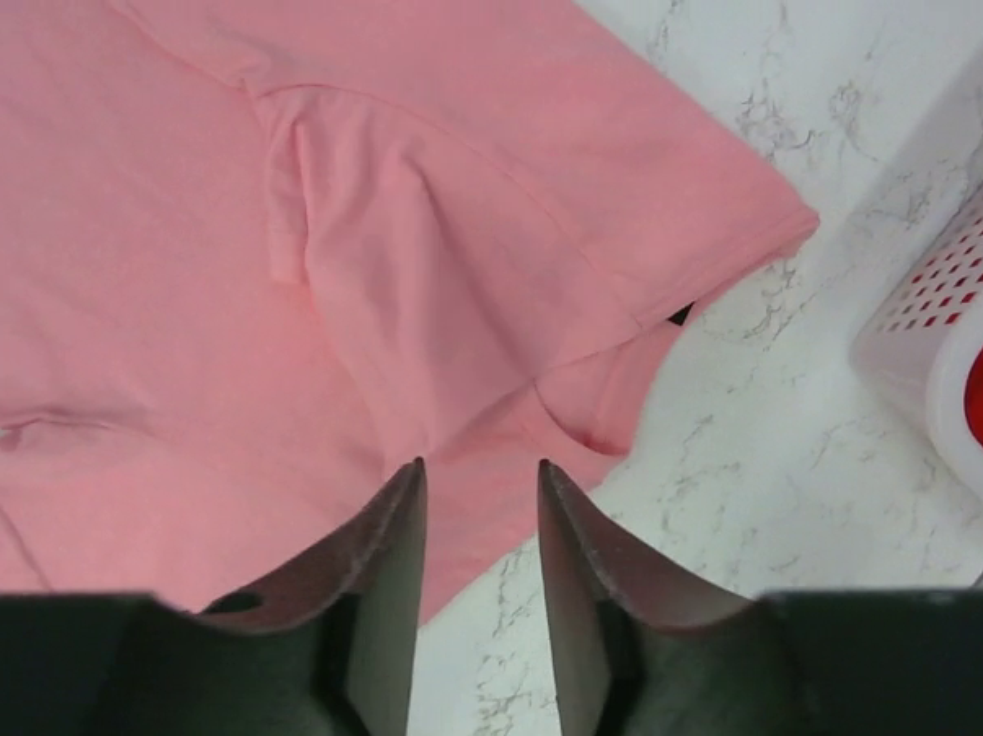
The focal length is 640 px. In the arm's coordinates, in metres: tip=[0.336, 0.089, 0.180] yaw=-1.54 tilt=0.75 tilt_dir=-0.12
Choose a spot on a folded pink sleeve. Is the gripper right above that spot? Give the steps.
Folded pink sleeve: pixel (396, 276)
Where the gripper would land: (439, 392)
Error right in the picture ≈ -0.019 m
Error up in the picture ≈ 0.057 m
Picture right, in the arm's axes = (cos(yaw), sin(yaw)) = (cos(-1.54), sin(-1.54)) = (0.031, -1.000)
Picture up, in the arm's axes = (-sin(yaw), cos(yaw)) = (1.000, 0.031)
Move = error right * picture right + error up * picture up = -0.019 * (0.031, -1.000) + 0.057 * (1.000, 0.031) = (0.056, 0.021) m
Goal = tip + move = (0.336, 0.089) + (0.056, 0.021) = (0.392, 0.110) m
Distance to move = sqrt(0.056^2 + 0.021^2) = 0.060 m
Lined up (within 0.02 m)? 0.060 >= 0.02, so no
